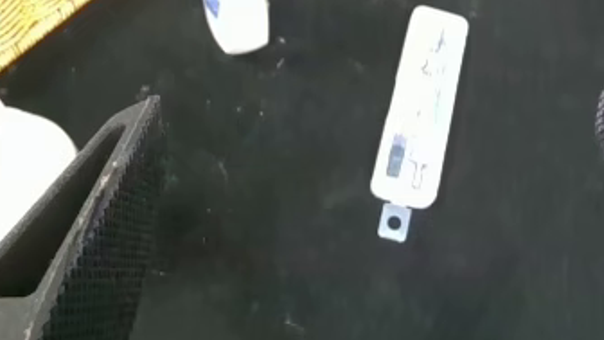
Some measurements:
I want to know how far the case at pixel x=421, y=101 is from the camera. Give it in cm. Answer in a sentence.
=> The case at pixel x=421, y=101 sits about 33.9 cm away.
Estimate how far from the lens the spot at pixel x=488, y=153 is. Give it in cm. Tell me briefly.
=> 33.0 cm, roughly.
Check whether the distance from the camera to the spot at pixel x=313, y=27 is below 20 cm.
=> no
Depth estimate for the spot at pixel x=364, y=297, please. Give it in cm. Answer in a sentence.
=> It's roughly 30.1 cm from the lens.
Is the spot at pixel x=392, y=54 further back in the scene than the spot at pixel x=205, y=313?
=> yes
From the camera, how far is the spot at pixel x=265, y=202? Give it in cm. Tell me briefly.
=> Estimated at 31.7 cm.
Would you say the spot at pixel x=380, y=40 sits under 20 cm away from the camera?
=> no
